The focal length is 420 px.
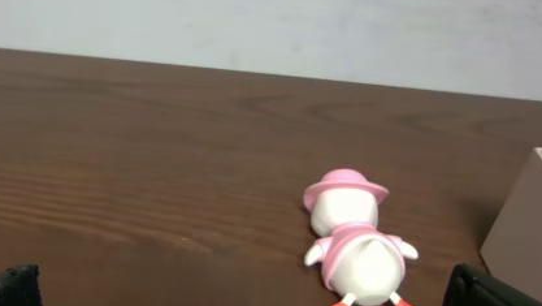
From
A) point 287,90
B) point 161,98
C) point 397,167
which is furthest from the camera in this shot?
point 287,90

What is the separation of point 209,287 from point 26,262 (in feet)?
0.433

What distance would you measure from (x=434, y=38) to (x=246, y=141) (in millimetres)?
304

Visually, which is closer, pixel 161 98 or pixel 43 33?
pixel 161 98

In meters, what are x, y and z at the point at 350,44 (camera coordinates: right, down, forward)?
(0.106, -0.147, 0.578)

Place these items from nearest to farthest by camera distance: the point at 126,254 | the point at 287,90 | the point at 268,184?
the point at 126,254, the point at 268,184, the point at 287,90

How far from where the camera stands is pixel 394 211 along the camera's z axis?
387mm

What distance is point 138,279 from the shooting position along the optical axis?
292 millimetres

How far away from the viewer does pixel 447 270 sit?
0.337 metres

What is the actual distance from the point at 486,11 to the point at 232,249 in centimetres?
45.6

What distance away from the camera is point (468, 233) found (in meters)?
0.375

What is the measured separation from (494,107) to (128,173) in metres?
0.494

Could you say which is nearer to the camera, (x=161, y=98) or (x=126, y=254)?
(x=126, y=254)

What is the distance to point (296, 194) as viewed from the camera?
0.391 metres

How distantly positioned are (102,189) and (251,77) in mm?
294

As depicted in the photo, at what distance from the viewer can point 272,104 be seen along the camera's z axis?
1.742ft

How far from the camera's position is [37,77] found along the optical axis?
528mm

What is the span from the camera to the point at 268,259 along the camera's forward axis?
1.059 feet

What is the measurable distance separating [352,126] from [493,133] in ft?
0.574

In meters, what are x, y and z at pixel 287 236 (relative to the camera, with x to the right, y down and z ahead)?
(0.013, 0.067, 0.345)

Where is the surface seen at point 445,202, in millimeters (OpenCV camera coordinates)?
(161, 46, 407)

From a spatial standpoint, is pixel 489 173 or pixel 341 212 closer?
pixel 341 212

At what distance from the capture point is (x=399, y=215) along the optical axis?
15.14 inches
